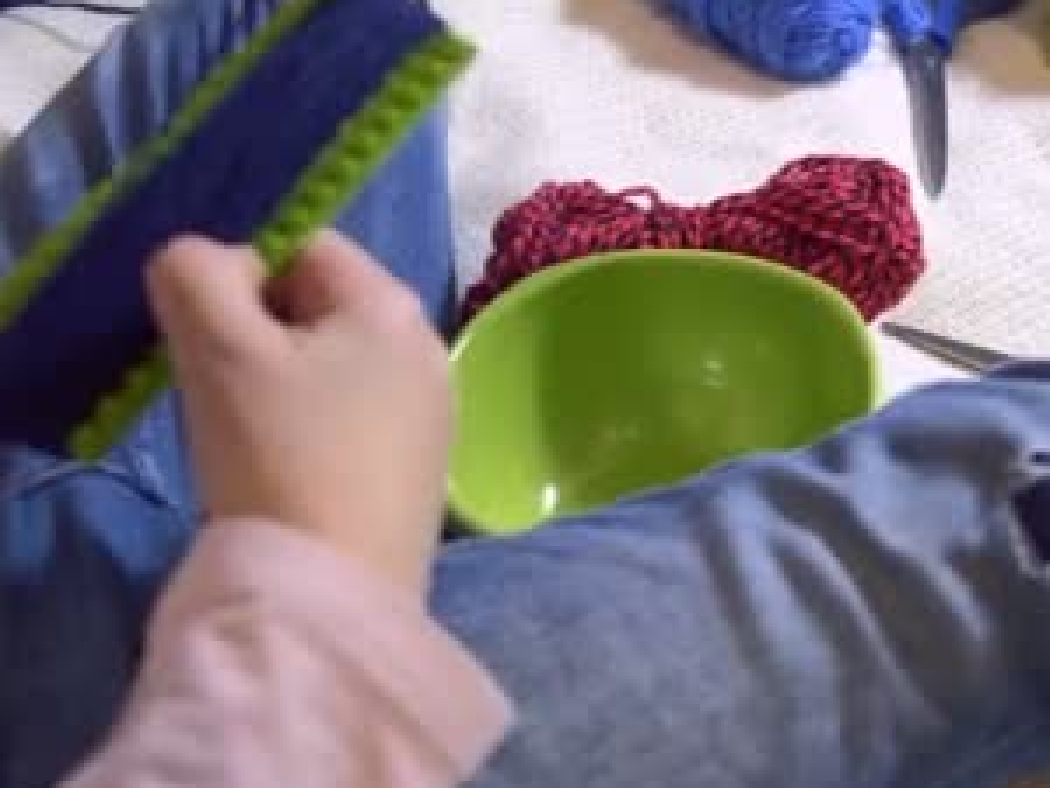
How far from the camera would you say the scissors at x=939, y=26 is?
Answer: 1283 millimetres.
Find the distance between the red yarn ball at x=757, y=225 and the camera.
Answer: 1122 millimetres.
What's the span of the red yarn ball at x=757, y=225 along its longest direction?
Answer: 171 millimetres.
